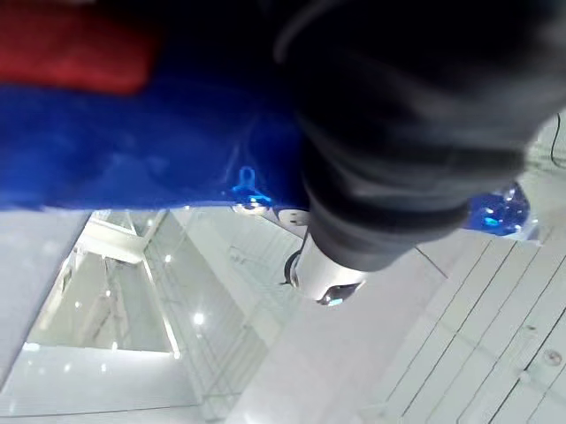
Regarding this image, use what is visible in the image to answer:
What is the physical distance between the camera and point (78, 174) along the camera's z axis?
0.058 meters

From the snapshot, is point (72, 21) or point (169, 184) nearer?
point (72, 21)

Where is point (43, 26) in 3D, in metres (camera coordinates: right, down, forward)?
(-0.041, -0.033, 0.043)

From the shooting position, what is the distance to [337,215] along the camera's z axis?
0.204 ft

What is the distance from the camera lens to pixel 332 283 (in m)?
0.094

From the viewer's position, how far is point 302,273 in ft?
0.324

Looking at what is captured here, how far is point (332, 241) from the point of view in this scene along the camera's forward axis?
72 mm

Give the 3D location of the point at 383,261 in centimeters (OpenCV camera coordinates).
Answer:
(2.6, 1.1, 7.6)

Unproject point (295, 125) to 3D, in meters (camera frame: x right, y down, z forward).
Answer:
(0.001, -0.022, 0.061)

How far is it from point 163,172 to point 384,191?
0.051 metres

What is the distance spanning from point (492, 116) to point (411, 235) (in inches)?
1.10

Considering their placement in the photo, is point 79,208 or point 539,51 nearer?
point 539,51

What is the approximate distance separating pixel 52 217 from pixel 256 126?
48.8cm

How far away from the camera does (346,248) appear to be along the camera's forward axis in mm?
72

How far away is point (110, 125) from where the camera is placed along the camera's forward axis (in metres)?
0.055

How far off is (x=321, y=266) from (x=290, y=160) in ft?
0.122

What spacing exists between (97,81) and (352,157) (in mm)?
51

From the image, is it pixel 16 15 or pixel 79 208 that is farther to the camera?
pixel 79 208

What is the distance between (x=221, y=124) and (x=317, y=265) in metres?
0.051

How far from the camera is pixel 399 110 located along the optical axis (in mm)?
49

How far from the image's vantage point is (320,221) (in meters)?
0.068
